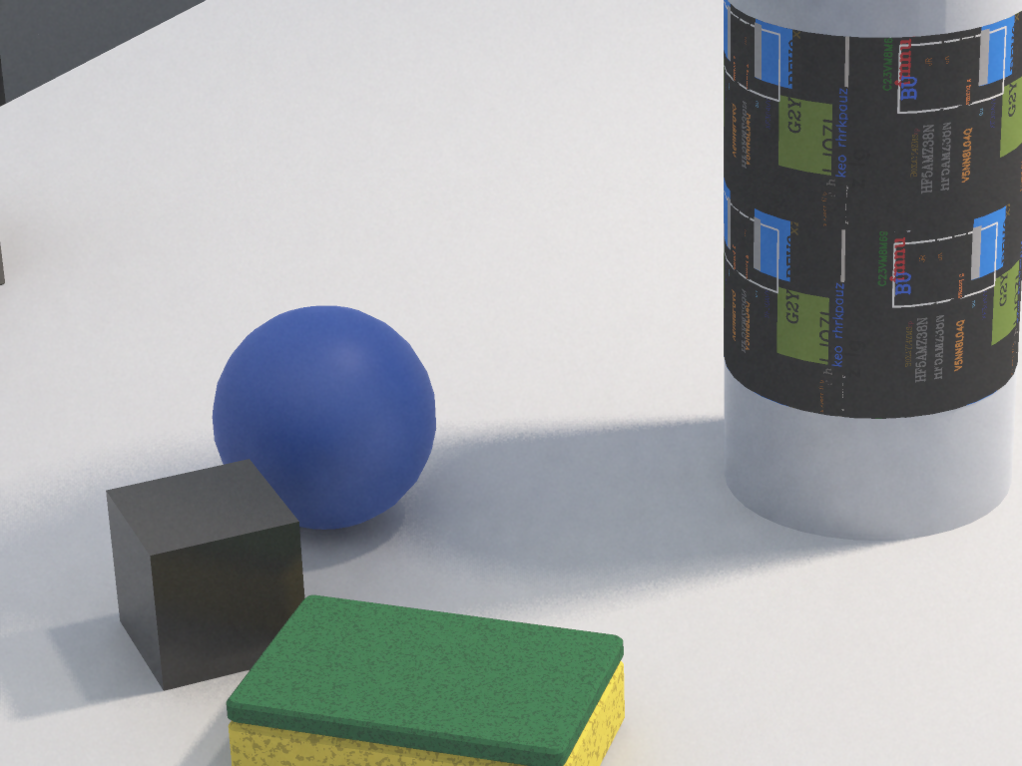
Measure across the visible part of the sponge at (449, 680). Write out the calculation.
True span ≈ 9.8 cm
Endpoints: (242, 680), (623, 680)
Apparent span = 623 − 242 = 381 px
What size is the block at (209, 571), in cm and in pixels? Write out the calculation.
True span ≈ 5.9 cm
Endpoints: (187, 472), (232, 673)
Apparent span = √((232 − 187)² + (673 − 472)²) = 206 px
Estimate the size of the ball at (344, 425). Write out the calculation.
True span ≈ 6.5 cm
Endpoints: (242, 342), (414, 483)
Apparent span = √((414 − 242)² + (483 − 342)²) = 222 px
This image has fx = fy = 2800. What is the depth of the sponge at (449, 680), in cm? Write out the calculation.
Distance from the camera = focal length × true span ÷ apparent span = 2800 × 9.8 ÷ 381 = 72.0 cm
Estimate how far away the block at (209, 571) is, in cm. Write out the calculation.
Distance from the camera = focal length × true span ÷ apparent span = 2800 × 5.9 ÷ 206 = 80.2 cm
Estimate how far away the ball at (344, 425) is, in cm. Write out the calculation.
Distance from the camera = focal length × true span ÷ apparent span = 2800 × 6.5 ÷ 222 = 82.0 cm
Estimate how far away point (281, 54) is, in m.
1.25
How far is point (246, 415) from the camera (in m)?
0.81
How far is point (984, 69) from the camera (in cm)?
77.0
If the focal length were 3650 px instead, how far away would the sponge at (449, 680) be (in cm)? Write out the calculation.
Distance from the camera = focal length × true span ÷ apparent span = 3650 × 9.8 ÷ 381 = 93.9 cm
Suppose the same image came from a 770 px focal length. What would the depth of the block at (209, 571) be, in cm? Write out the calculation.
Distance from the camera = focal length × true span ÷ apparent span = 770 × 5.9 ÷ 206 = 22.1 cm
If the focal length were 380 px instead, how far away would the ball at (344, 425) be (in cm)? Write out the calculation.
Distance from the camera = focal length × true span ÷ apparent span = 380 × 6.5 ÷ 222 = 11.1 cm
